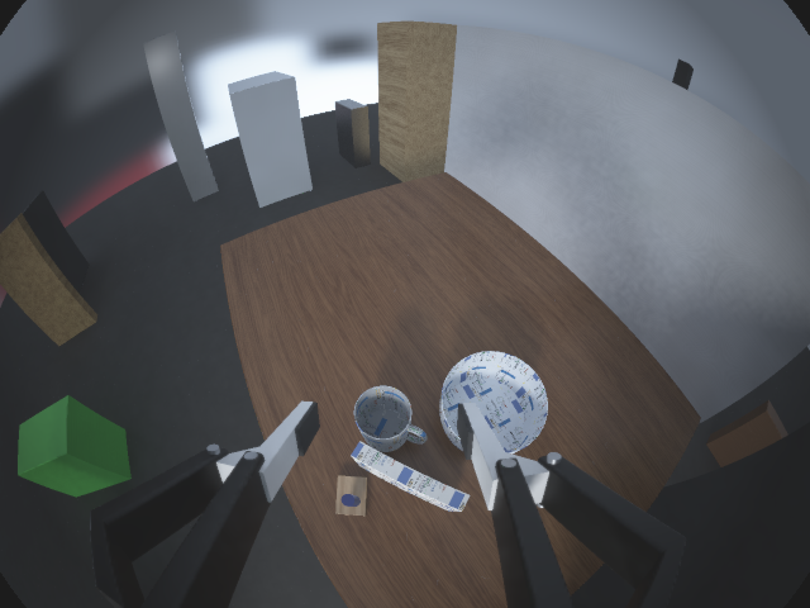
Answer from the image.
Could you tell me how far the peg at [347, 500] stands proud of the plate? 0.06 m
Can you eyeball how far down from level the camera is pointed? 51°
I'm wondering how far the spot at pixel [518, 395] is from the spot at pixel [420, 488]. 0.26 m
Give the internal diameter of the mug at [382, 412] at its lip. 0.07 m
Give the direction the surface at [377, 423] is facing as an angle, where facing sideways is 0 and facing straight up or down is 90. 90°
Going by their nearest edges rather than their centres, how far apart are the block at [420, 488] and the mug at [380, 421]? 0.01 m
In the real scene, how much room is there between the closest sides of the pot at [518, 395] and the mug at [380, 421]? 0.03 m
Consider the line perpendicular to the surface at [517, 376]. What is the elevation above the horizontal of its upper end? 8°
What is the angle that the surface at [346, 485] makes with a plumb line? 90°
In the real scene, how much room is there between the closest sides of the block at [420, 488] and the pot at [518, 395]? 0.06 m
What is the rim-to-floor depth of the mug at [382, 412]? 0.09 m
